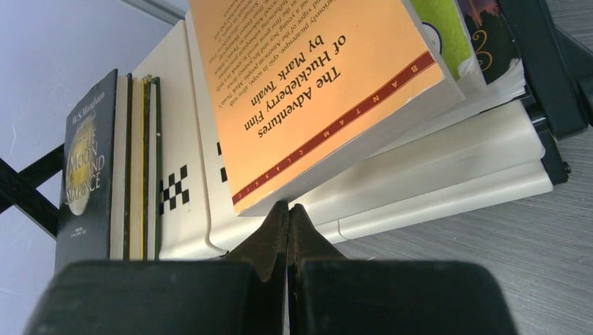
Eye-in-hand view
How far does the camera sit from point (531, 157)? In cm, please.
14.6cm
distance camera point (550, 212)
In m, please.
0.306m
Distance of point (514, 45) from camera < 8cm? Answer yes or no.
no
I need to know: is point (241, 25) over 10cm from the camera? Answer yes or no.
yes
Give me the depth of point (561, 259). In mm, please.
297mm
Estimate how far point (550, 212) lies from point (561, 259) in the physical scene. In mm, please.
43mm
